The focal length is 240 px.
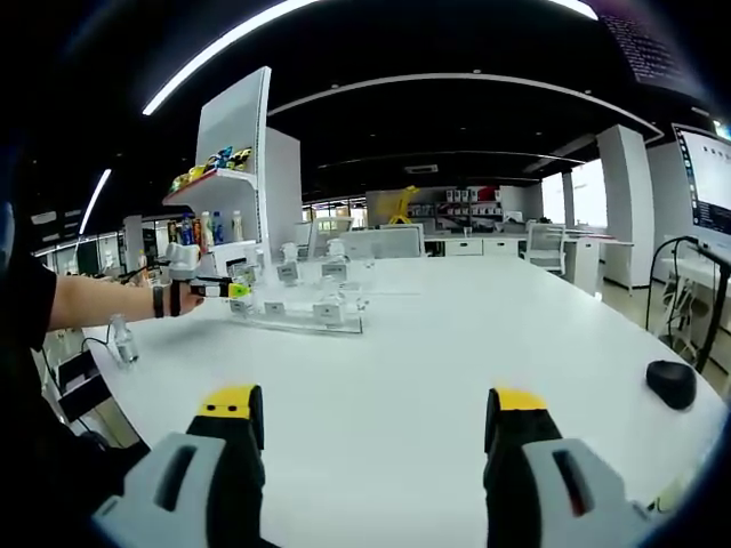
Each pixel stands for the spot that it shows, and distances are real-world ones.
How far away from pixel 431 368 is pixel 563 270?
2543 mm

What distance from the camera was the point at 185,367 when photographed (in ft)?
0.91

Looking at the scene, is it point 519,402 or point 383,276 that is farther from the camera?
point 383,276

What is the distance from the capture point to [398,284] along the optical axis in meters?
0.71

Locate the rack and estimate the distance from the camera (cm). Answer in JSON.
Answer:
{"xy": [299, 314], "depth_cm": 42.4}

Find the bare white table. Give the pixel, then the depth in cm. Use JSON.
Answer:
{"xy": [457, 365], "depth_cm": 28.3}

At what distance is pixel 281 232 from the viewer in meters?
3.26

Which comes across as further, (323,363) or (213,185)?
(213,185)

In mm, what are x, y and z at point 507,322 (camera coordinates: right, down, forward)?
(241, 85, 383)

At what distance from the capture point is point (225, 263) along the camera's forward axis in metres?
0.99

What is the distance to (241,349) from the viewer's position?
1.147ft

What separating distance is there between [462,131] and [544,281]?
427.3 centimetres

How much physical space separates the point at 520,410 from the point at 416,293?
534mm

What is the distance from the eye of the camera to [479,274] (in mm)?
760

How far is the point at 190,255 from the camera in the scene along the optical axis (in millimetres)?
358

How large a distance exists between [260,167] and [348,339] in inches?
48.68

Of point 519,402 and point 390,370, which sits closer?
point 519,402

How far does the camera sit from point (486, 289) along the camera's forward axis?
596 mm

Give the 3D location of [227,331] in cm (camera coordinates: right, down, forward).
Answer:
(-30.2, 11.6, 42.2)

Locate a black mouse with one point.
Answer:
(671,384)
